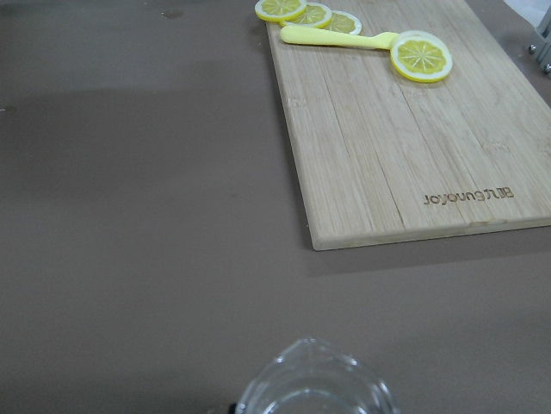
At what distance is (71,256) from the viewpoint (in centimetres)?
28.8

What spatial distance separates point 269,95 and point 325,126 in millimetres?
80

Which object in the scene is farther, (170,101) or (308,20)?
(308,20)

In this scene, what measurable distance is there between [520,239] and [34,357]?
345mm

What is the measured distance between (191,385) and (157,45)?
0.360 metres

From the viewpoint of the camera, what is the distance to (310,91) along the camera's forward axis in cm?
37.1

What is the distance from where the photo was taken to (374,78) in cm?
38.4

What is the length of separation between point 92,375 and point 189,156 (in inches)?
7.21

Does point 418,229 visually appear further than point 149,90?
No

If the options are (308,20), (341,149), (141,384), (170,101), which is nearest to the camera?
(141,384)

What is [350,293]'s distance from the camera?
0.896 feet

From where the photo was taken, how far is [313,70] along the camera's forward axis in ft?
1.281

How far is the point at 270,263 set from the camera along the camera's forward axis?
0.938ft

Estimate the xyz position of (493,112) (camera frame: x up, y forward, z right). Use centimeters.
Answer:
(8.4, 35.8, 19.6)

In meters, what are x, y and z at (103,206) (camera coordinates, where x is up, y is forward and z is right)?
(-0.001, 0.314, -0.136)

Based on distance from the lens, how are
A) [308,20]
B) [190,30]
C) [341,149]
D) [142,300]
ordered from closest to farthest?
[142,300] < [341,149] < [308,20] < [190,30]

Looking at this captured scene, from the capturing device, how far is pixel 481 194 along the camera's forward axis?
0.303 metres

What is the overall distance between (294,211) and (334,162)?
0.052m

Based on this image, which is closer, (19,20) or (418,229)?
(418,229)

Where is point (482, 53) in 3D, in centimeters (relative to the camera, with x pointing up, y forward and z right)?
(15.6, 40.9, 21.2)

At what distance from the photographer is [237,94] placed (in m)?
0.395

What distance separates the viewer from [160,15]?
18.86 inches

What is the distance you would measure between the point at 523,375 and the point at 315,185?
182mm
